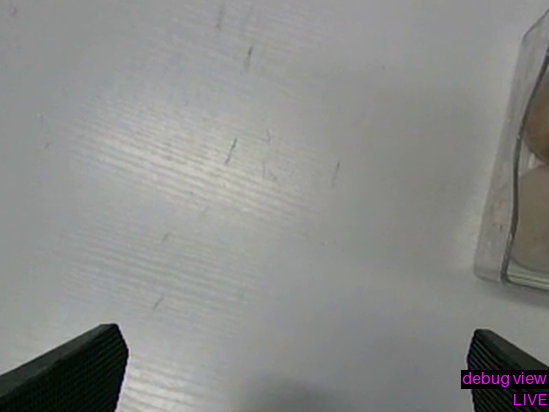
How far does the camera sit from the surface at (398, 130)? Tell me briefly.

Around 0.387 m.

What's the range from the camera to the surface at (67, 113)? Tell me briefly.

0.393 m or so.

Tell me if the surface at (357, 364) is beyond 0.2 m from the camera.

Yes

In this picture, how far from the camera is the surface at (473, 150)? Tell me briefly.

Close to 0.384 m.

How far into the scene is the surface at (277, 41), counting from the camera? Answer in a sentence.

The surface at (277, 41) sits about 0.393 m away.

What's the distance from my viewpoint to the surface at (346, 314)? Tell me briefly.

Approximately 0.379 m.

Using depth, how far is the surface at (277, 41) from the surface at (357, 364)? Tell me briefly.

Approximately 0.200 m.

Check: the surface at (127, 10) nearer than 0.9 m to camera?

Yes

